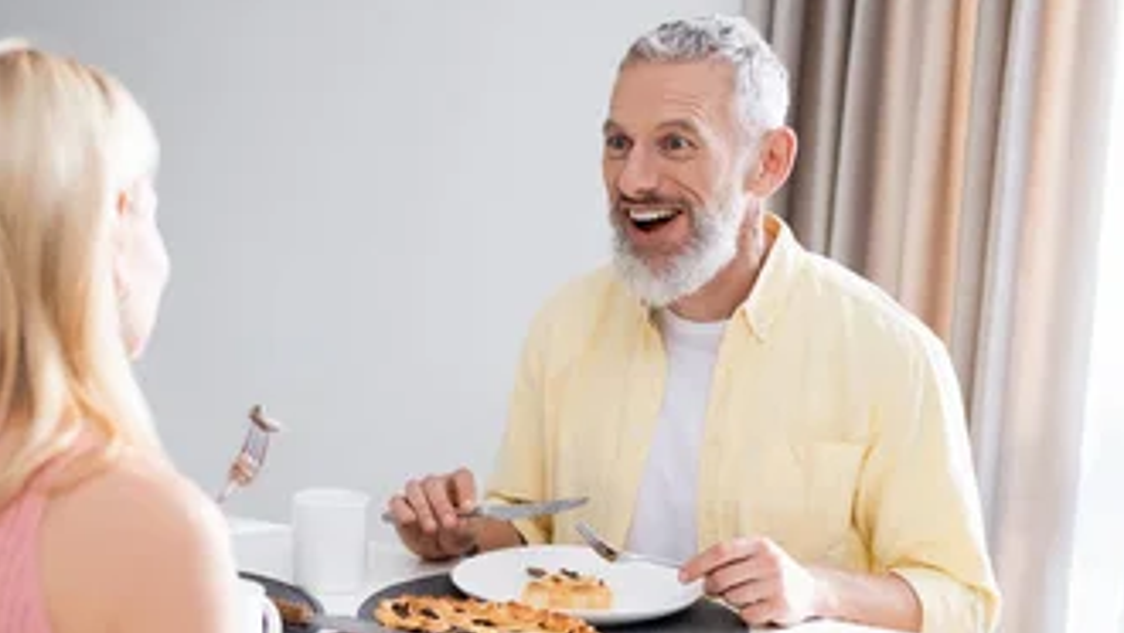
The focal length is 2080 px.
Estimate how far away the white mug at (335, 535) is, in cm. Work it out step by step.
Endpoints: (330, 488), (330, 595)
Actual size: about 10.9 cm
Size in the image = 595 - 488 = 107 px
Depth = focal length * actual size / size in the image = 2080 * 10.9 / 107 = 211.9 cm
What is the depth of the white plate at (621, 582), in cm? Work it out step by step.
Endpoints: (463, 560), (687, 609)
Actual size: about 23.2 cm
Size in the image = sqrt((687 - 463)^2 + (609 - 560)^2) = 229 px
Depth = focal length * actual size / size in the image = 2080 * 23.2 / 229 = 210.7 cm
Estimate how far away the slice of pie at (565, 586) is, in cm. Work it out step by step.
Endpoints: (524, 586), (611, 593)
Actual size: about 8.5 cm
Size in the image = sqrt((611 - 524)^2 + (593 - 586)^2) = 87 px
Depth = focal length * actual size / size in the image = 2080 * 8.5 / 87 = 203.2 cm
